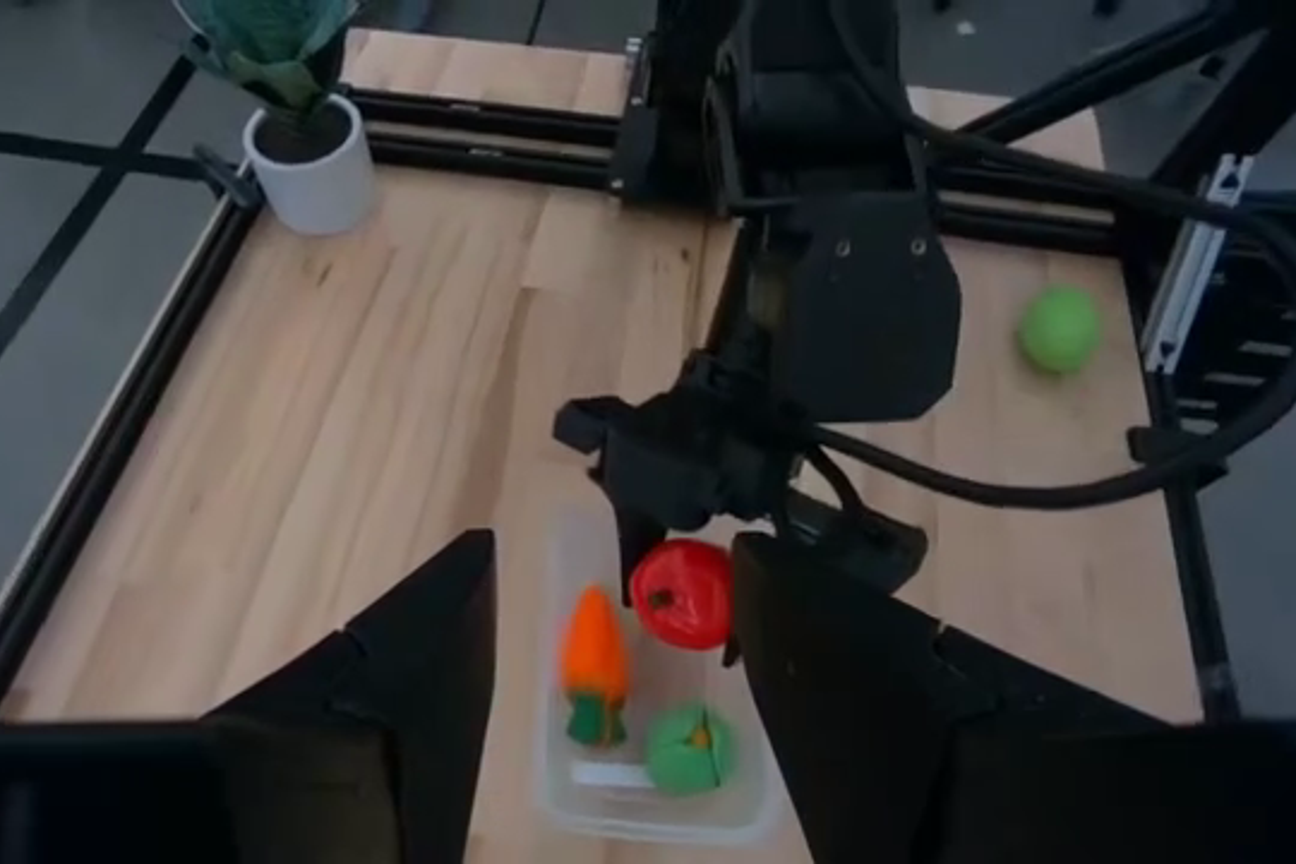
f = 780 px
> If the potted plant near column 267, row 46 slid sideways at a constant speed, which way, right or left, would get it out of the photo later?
right
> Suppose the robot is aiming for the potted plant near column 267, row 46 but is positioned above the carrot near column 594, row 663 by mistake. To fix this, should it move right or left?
left
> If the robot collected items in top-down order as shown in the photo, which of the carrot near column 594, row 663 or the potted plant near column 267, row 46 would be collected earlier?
the potted plant
